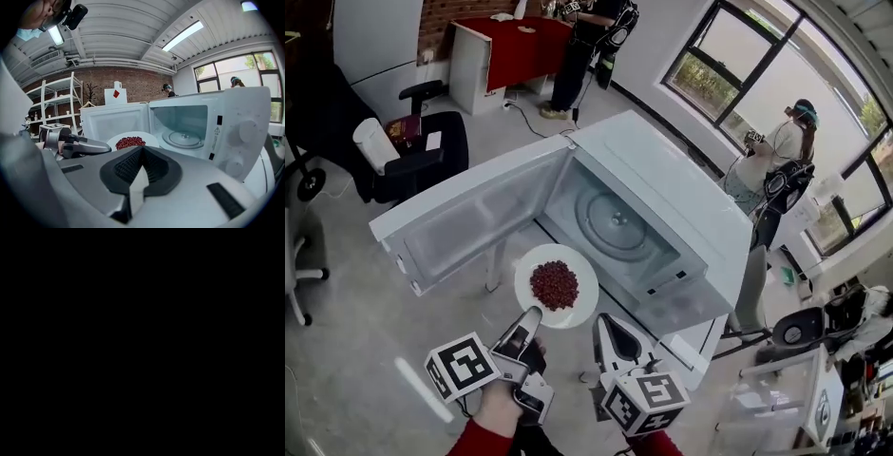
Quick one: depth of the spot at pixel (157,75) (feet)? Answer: 8.2 feet.
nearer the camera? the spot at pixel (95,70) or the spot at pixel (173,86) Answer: The spot at pixel (95,70).
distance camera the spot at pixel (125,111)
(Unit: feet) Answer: 1.0 feet.
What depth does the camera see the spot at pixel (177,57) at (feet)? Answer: 6.2 feet.
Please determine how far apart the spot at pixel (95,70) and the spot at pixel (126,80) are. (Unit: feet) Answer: 3.4 feet.
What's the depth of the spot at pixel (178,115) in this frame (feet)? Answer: 1.4 feet.
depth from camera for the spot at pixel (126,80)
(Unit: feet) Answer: 6.7 feet.
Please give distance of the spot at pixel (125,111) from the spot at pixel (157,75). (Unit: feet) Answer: 9.2 feet.
